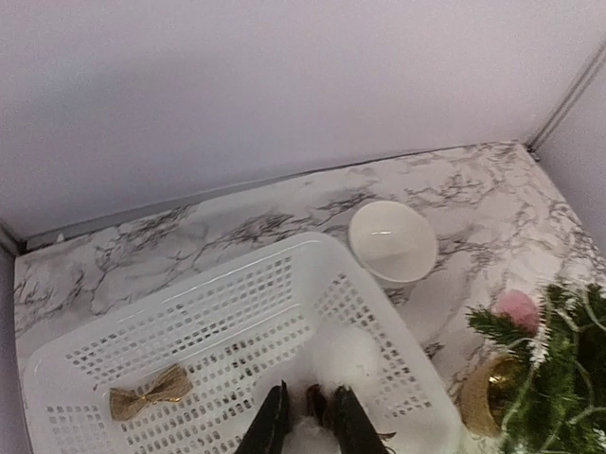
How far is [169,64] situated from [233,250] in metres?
0.24

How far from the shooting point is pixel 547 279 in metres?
0.47

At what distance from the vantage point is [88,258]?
1.210 feet

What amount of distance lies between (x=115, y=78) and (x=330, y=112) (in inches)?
11.22

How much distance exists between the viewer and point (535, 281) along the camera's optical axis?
468mm

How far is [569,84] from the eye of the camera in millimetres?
554

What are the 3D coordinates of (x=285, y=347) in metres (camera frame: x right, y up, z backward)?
(-0.027, -0.132, -0.353)

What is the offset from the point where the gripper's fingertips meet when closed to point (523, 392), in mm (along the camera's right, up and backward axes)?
(169, -73, -100)

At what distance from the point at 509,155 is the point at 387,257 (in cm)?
49.9

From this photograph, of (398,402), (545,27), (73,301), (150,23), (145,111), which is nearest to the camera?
(150,23)

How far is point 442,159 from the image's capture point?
58.9 cm

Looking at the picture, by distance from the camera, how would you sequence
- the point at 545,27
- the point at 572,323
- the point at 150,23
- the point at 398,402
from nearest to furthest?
the point at 572,323, the point at 150,23, the point at 398,402, the point at 545,27

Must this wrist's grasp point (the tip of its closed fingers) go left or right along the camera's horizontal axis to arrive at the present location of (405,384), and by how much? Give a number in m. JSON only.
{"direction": "right", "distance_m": 0.093}

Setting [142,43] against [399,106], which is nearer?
[142,43]

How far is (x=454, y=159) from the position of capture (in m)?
0.60

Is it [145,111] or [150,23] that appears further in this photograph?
[145,111]

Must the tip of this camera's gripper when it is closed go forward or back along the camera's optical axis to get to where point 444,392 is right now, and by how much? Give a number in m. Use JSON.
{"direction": "forward", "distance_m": 0.158}

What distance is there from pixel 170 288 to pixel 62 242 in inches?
10.37

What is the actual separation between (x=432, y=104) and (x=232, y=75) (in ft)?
1.11

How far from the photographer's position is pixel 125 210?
42.0cm

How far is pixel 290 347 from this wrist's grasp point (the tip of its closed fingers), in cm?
27.4

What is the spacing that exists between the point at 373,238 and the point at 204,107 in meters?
0.27

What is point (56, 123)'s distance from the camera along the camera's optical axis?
0.872ft

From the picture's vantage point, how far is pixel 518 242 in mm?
509

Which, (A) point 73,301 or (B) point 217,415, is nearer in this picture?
(B) point 217,415

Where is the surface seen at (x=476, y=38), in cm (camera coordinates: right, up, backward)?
(25.7, 29.9, -38.0)

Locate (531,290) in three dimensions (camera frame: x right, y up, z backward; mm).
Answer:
(385, -99, -455)
